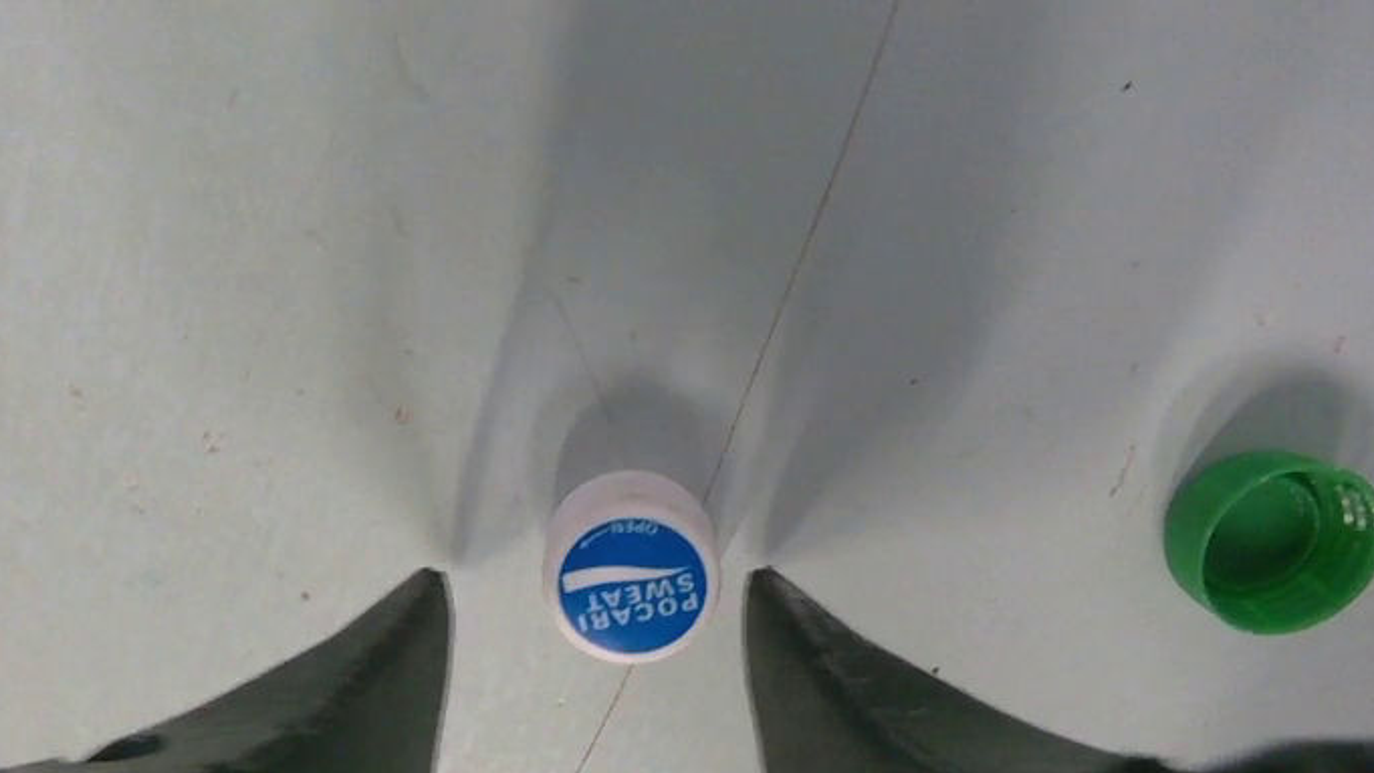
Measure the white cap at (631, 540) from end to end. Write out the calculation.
True size: about 3.2 cm
Opposite edges: (631, 471), (631, 663)
Apparent size = 663 - 471 = 192 px
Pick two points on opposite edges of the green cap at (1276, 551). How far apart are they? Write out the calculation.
True size: about 3.1 cm
Opposite edges: (1276, 451), (1276, 632)
Apparent size = 632 - 451 = 181 px
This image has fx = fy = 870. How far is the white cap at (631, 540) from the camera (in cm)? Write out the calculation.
Depth = focal length * true size / apparent size = 870 * 3.2 / 192 = 14.5 cm
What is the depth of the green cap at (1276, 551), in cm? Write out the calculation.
Depth = focal length * true size / apparent size = 870 * 3.1 / 181 = 14.9 cm
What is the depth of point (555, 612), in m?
0.14
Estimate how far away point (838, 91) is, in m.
0.13
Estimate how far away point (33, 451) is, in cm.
15.1
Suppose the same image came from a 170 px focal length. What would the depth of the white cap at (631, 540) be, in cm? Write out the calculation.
Depth = focal length * true size / apparent size = 170 * 3.2 / 192 = 2.8 cm
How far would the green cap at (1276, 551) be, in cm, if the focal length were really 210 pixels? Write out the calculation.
Depth = focal length * true size / apparent size = 210 * 3.1 / 181 = 3.6 cm
